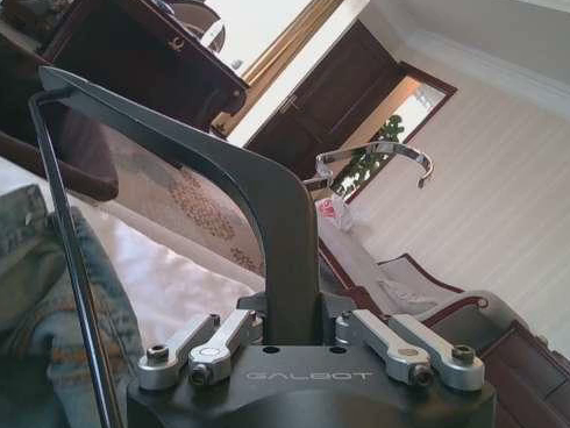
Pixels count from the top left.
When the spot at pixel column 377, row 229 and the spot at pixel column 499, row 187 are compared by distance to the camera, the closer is the spot at pixel column 499, row 187.
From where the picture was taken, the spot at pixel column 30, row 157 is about sixty centimetres away.
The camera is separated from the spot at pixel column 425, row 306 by two hundred ninety-four centimetres.
